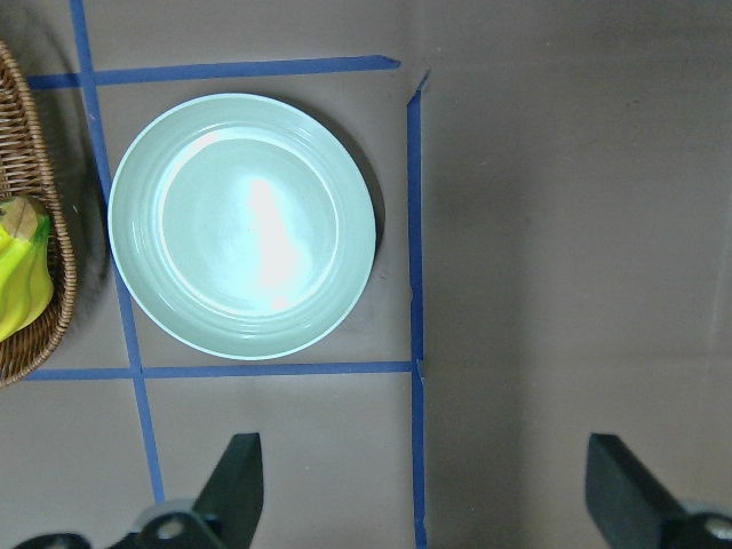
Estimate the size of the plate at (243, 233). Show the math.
Real size ≈ 19.5 cm
Edge pixels: (109, 227), (374, 227)
Size in pixels = 374 − 109 = 265 px
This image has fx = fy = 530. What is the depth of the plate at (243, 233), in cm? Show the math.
Depth = focal length × real size ÷ size in pixels = 530 × 19.5 ÷ 265 = 39.0 cm
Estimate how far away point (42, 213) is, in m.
0.360
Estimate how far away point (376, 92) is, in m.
0.386
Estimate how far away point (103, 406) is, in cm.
46.4
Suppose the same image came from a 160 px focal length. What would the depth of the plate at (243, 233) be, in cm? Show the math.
Depth = focal length × real size ÷ size in pixels = 160 × 19.5 ÷ 265 = 11.8 cm
